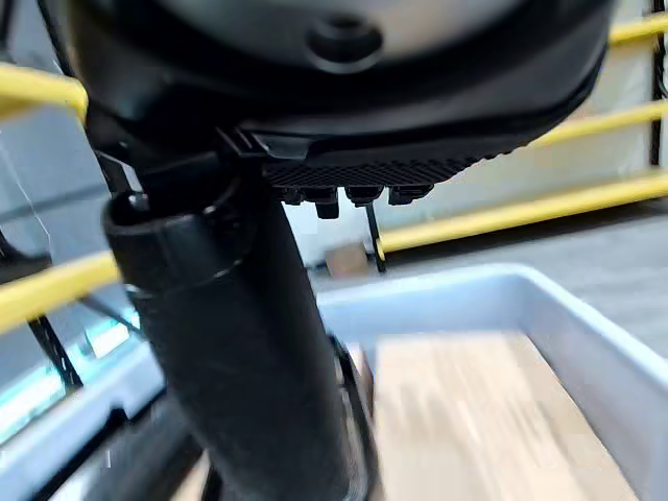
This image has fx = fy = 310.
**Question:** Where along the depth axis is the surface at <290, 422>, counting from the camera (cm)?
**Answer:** 7.4 centimeters

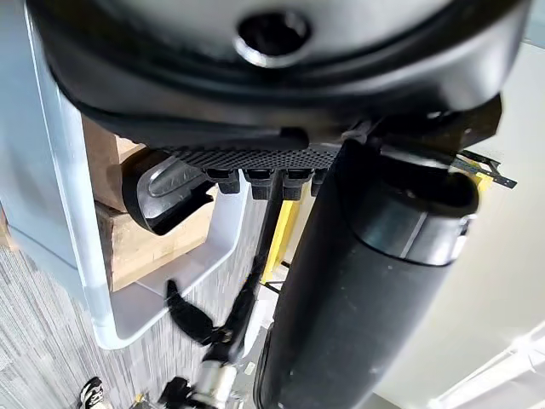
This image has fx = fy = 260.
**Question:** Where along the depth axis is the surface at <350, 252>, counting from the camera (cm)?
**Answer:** 6.3 centimeters

